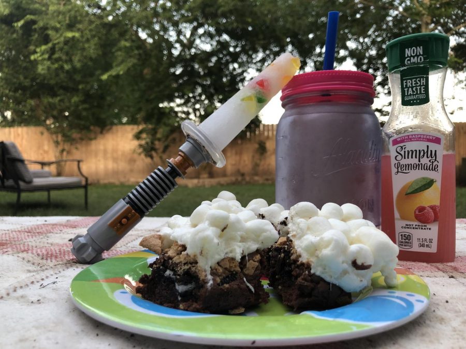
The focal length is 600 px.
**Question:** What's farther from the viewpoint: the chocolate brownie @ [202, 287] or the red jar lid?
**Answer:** The red jar lid.

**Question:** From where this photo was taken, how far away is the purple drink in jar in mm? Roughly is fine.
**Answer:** 530 millimeters.

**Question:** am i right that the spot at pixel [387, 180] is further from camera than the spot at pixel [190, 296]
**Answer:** Yes.

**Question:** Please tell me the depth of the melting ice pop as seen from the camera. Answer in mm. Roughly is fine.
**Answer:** 544 millimeters.

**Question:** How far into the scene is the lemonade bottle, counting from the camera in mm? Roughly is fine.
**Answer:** 505 millimeters.

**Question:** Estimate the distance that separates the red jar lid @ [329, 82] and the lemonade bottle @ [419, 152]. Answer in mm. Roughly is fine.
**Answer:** 99 millimeters.

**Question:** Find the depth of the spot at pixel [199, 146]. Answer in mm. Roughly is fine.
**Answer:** 517 millimeters.

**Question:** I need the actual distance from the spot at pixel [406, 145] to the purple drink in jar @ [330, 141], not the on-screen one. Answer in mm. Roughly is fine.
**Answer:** 65 millimeters.

